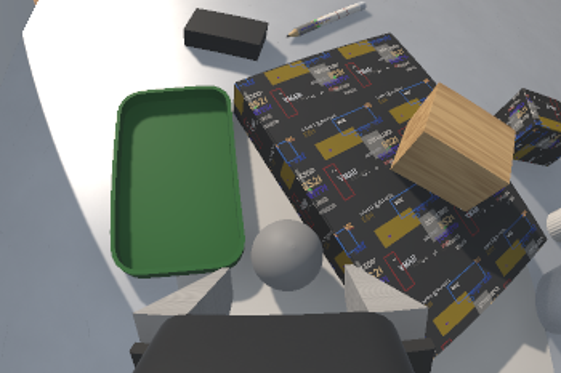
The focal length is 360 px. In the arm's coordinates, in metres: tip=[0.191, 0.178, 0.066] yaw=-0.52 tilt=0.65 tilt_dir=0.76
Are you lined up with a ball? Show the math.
Ball: pixel (287, 255)
Going straight down, the gripper lands at: (274, 294)
Offset right in the image ≈ 0.003 m
Offset up in the image ≈ 0.017 m
Image right, in the arm's axes = (cos(yaw), sin(yaw)) = (cos(-0.52), sin(-0.52)) = (0.868, -0.497)
Image up, in the arm's axes = (-sin(yaw), cos(yaw)) = (0.497, 0.868)
Move = offset right × image right + offset up × image up = 0.003 × (0.868, -0.497) + 0.017 × (0.497, 0.868) = (0.011, 0.013) m
New position = tip + move = (0.191, 0.178) + (0.011, 0.013) = (0.202, 0.191) m
Length of the move = √(0.011² + 0.013²) = 0.017 m
Lined up (within 0.02 m)? 0.017 < 0.02, so yes
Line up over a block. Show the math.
Block: pixel (456, 149)
Going straight down, the gripper lands at: (274, 294)
Offset right in the image ≈ 0.091 m
Offset up in the image ≈ 0.066 m
Image right, in the arm's axes = (cos(yaw), sin(yaw)) = (cos(-0.52), sin(-0.52)) = (0.868, -0.497)
Image up, in the arm's axes = (-sin(yaw), cos(yaw)) = (0.497, 0.868)
Move = offset right × image right + offset up × image up = 0.091 × (0.868, -0.497) + 0.066 × (0.497, 0.868) = (0.112, 0.012) m
New position = tip + move = (0.191, 0.178) + (0.112, 0.012) = (0.303, 0.190) m
Length of the move = √(0.112² + 0.012²) = 0.113 m
Lined up already (within 0.02 m)? 0.113 ≥ 0.02, so no
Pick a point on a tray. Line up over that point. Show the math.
Tray: pixel (175, 184)
Going straight down, the gripper lands at: (274, 294)
Offset right in the image ≈ -0.068 m
Offset up in the image ≈ 0.072 m
Image right, in the arm's axes = (cos(yaw), sin(yaw)) = (cos(-0.52), sin(-0.52)) = (0.868, -0.497)
Image up, in the arm's axes = (-sin(yaw), cos(yaw)) = (0.497, 0.868)
Move = offset right × image right + offset up × image up = -0.068 × (0.868, -0.497) + 0.072 × (0.497, 0.868) = (-0.023, 0.096) m
New position = tip + move = (0.191, 0.178) + (-0.023, 0.096) = (0.168, 0.274) m
Length of the move = √((-0.023)² + 0.096²) = 0.099 m
Lined up already (within 0.02 m)? 0.099 ≥ 0.02, so no
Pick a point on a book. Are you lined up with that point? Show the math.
Book: pixel (356, 192)
Going straight down, the gripper lands at: (274, 294)
Offset right in the image ≈ 0.048 m
Offset up in the image ≈ 0.057 m
Image right, in the arm's axes = (cos(yaw), sin(yaw)) = (cos(-0.52), sin(-0.52)) = (0.868, -0.497)
Image up, in the arm's axes = (-sin(yaw), cos(yaw)) = (0.497, 0.868)
Move = offset right × image right + offset up × image up = 0.048 × (0.868, -0.497) + 0.057 × (0.497, 0.868) = (0.070, 0.026) m
New position = tip + move = (0.191, 0.178) + (0.070, 0.026) = (0.261, 0.204) m
Length of the move = √(0.070² + 0.026²) = 0.075 m
Lined up (within 0.02 m)? 0.075 ≥ 0.02, so no
